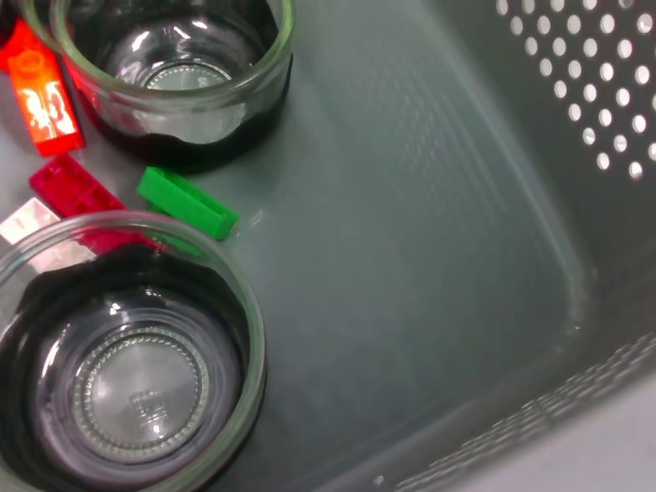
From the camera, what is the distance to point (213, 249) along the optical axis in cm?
17.1

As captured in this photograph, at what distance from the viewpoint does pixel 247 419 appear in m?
0.153

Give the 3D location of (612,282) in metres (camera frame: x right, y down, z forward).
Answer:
(0.101, 0.011, 0.219)

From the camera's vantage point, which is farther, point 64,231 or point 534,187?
point 534,187

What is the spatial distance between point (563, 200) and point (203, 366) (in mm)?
141

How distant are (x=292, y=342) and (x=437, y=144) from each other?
0.320 ft

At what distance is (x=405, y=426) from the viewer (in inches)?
7.79

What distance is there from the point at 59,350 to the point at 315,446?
0.266ft

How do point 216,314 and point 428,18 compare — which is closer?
point 216,314

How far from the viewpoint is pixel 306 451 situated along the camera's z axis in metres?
0.192

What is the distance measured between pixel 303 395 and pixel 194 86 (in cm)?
12.3

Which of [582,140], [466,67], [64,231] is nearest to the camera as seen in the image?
[64,231]

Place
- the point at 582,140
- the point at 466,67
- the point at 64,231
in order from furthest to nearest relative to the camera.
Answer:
the point at 466,67, the point at 582,140, the point at 64,231

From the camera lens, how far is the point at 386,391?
0.202 metres

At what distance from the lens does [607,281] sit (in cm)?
22.0

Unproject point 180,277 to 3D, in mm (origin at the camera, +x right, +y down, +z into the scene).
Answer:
(-42, 8, 186)

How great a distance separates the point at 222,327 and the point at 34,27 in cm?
11.6

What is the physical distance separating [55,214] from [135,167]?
1.26 inches

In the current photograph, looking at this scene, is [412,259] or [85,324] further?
[412,259]

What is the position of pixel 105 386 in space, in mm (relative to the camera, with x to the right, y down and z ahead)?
(-65, 41, 188)

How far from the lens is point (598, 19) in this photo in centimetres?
19.7

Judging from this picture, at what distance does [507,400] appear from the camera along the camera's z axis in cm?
20.3

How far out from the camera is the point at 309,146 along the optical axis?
237mm
